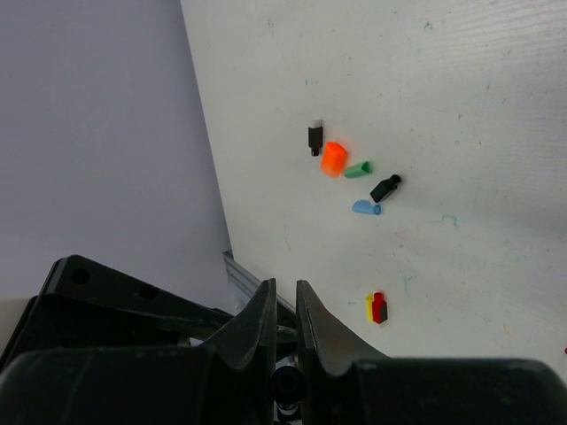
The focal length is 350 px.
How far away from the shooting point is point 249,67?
484 mm

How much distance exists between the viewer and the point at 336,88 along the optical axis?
13.74 inches

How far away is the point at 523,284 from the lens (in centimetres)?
24.6

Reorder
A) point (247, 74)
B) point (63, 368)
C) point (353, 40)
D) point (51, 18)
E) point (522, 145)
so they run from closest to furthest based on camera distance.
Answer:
point (63, 368), point (522, 145), point (353, 40), point (247, 74), point (51, 18)

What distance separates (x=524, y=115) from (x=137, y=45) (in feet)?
2.116

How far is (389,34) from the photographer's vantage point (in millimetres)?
278

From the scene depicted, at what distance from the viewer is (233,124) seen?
58.5cm

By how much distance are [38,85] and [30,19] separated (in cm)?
9.7

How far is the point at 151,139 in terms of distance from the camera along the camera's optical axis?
681 mm

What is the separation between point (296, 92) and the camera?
408mm

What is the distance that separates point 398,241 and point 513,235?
0.111m

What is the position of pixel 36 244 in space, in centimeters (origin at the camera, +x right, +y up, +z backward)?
(-45.6, -4.8, -61.8)

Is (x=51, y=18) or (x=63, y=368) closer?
(x=63, y=368)

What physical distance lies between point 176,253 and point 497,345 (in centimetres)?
64.2

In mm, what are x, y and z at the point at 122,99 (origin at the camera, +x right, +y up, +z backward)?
(-310, 219, -638)

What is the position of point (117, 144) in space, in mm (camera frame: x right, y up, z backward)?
(-325, 138, -650)

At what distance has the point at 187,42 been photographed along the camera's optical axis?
0.673m

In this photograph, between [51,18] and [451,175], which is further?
[51,18]

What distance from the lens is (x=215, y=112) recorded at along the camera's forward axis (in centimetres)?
63.6

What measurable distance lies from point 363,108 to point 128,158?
1.677ft

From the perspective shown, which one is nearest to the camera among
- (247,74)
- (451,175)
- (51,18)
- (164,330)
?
(164,330)

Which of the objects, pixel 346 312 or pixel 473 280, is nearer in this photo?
pixel 473 280

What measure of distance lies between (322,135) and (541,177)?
0.223 metres
